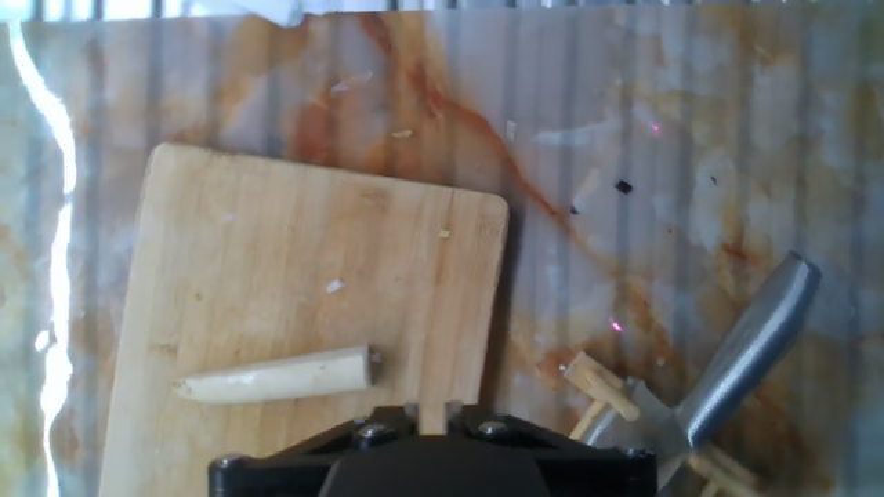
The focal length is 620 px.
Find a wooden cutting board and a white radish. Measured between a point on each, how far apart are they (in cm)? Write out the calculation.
Wooden cutting board: at (263, 228), depth ≈ 40.7 cm
White radish: at (333, 372), depth ≈ 38.1 cm
Offset across the image ≈ 10.2 cm
Depth offset = 40.7 - 38.1 = 2.6 cm
Total distance = sqrt(offset across the image^2 + depth offset^2) = sqrt(10.2^2 + 2.6^2) = 10.5 cm
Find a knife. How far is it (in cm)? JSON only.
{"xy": [738, 358], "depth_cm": 33.2}
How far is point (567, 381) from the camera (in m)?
0.427
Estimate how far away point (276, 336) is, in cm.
40.7
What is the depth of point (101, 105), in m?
0.421
